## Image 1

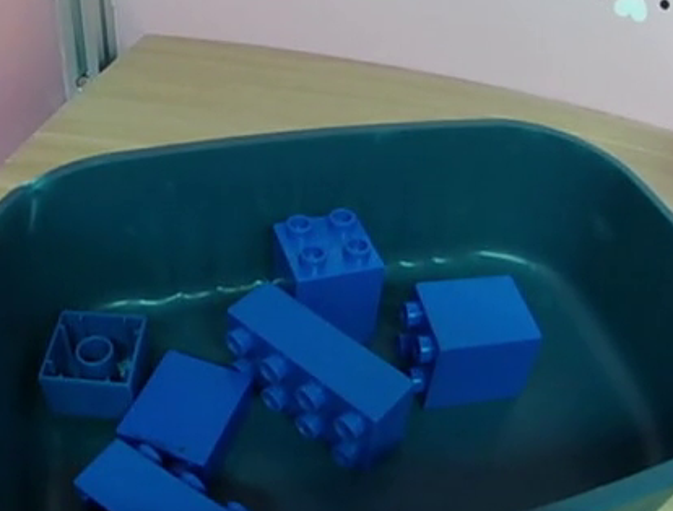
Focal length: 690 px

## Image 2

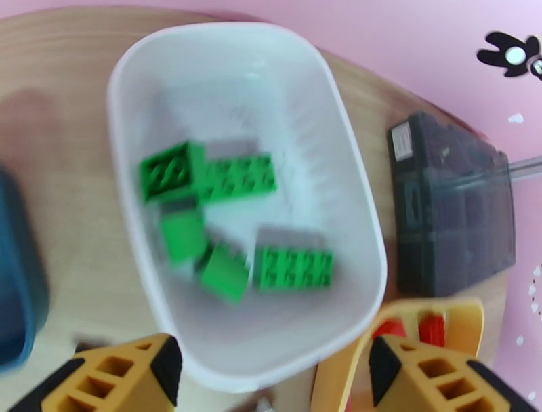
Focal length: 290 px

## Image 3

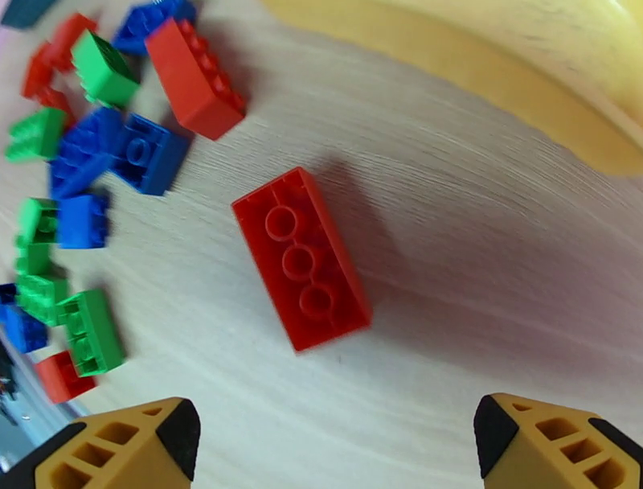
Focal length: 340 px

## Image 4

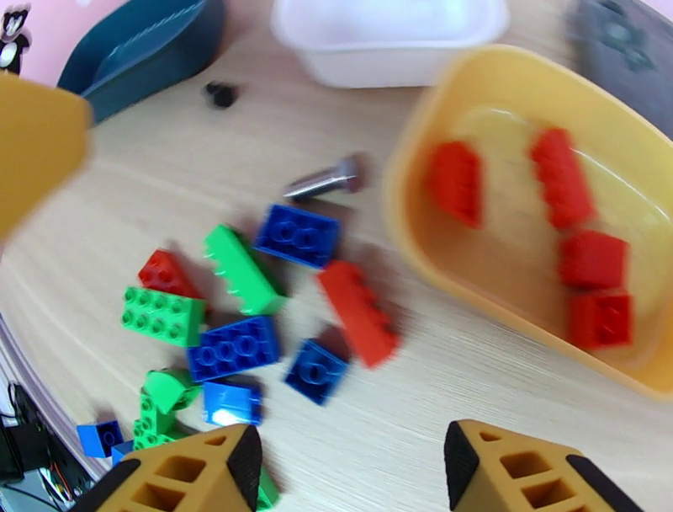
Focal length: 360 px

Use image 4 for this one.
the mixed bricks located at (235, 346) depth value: 21.7cm
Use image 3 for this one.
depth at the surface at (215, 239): 15.4cm
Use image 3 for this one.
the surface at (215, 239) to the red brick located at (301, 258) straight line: 5.2cm
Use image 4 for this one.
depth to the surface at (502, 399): 20.4cm
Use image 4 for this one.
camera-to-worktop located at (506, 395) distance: 20.4cm
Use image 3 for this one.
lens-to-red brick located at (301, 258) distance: 12.7cm
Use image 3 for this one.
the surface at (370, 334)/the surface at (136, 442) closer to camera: the surface at (136, 442)
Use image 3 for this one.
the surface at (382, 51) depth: 13.3cm
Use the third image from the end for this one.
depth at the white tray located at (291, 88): 23.6cm
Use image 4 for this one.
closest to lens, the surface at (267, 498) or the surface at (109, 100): the surface at (267, 498)
